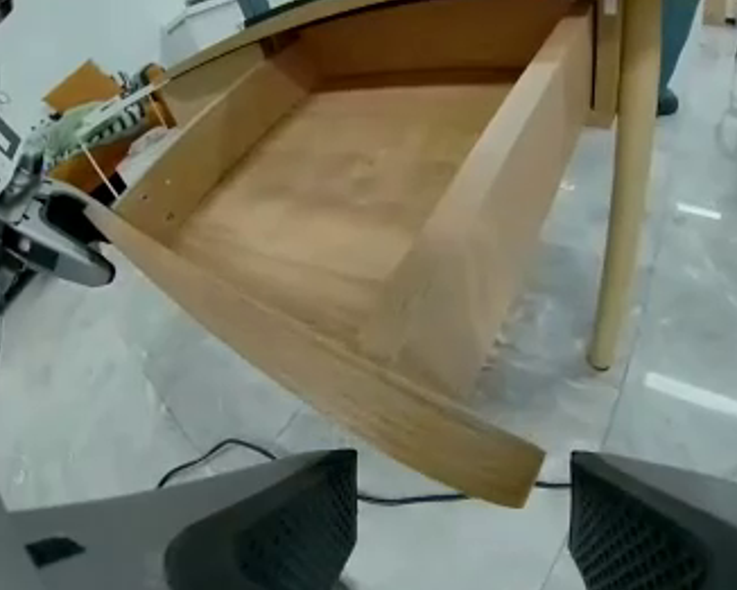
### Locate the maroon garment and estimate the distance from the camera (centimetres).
I don't see the maroon garment anywhere in the frame.

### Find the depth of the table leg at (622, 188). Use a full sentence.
The z-distance from the camera to the table leg at (622, 188) is 24 cm.

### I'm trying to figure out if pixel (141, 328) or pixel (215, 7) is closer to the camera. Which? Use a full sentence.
Between pixel (141, 328) and pixel (215, 7), the one more in the foreground is pixel (141, 328).

